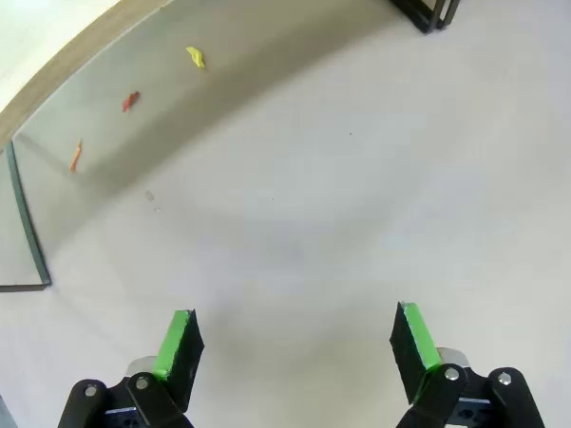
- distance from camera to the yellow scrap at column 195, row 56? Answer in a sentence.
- The yellow scrap at column 195, row 56 sits about 0.26 m away.
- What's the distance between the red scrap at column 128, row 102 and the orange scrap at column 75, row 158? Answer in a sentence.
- It comes to 0.07 m.
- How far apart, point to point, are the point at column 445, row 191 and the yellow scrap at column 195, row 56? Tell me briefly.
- Approximately 0.22 m.
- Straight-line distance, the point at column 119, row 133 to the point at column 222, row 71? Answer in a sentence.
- I'd say 0.10 m.
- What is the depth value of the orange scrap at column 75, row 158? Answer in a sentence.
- The orange scrap at column 75, row 158 sits about 0.27 m away.
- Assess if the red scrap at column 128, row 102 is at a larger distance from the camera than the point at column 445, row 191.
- yes
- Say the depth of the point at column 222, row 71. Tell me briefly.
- Somewhere near 0.26 m.
